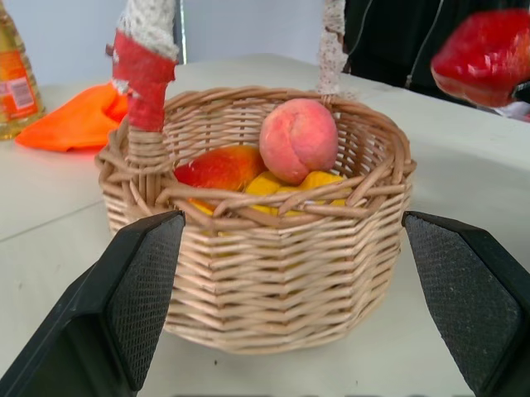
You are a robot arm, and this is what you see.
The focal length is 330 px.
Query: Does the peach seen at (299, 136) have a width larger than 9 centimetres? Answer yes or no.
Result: no
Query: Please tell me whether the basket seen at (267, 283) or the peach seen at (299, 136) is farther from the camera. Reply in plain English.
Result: The peach.
